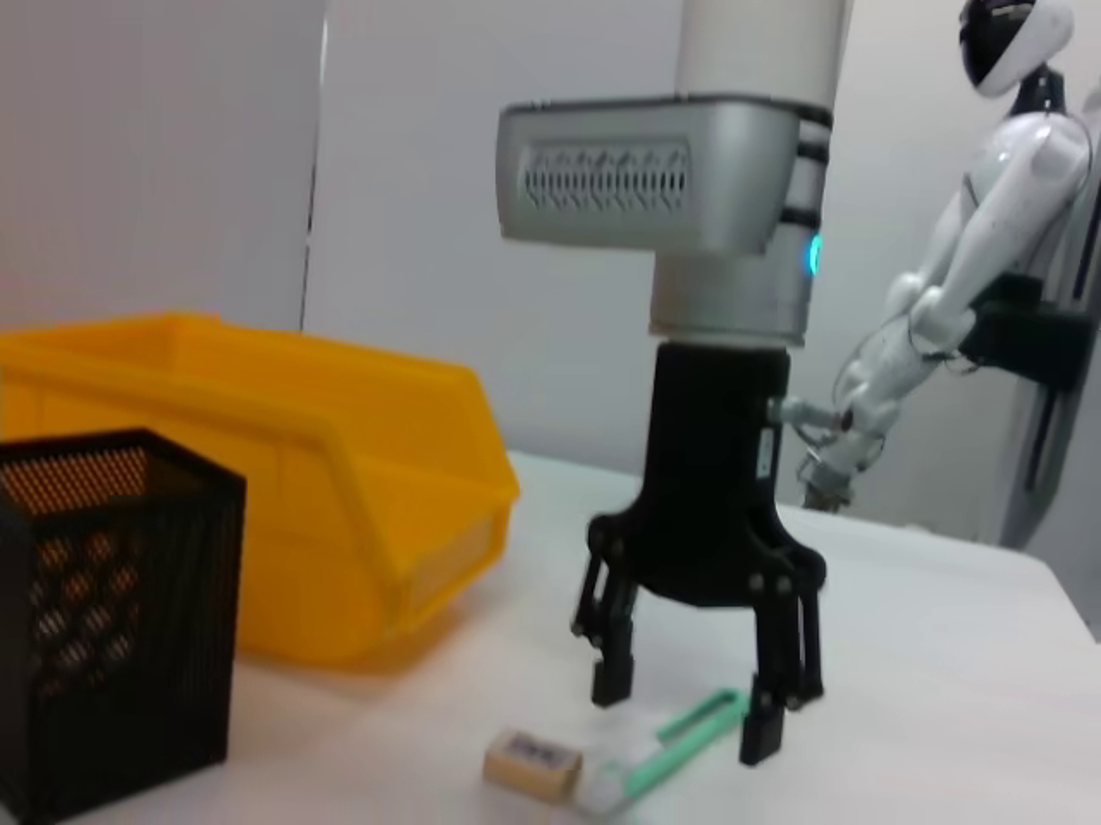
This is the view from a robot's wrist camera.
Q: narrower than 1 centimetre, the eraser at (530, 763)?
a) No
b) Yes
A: a
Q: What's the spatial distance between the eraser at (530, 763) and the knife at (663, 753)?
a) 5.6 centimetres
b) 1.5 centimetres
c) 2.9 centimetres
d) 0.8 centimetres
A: a
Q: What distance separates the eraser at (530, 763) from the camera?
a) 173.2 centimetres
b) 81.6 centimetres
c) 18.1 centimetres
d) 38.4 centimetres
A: d
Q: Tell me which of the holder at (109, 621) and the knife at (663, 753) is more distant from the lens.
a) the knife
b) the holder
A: a
